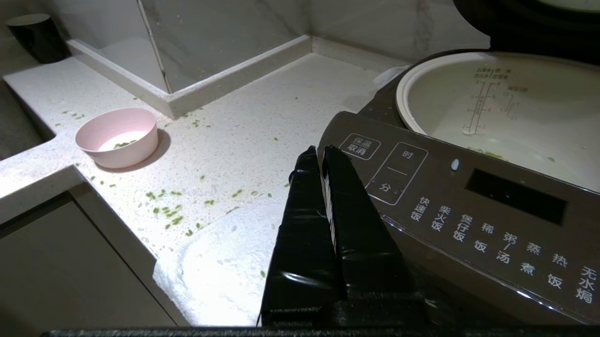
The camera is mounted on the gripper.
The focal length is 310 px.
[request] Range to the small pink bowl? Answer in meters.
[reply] 0.529
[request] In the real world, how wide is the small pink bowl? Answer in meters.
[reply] 0.126
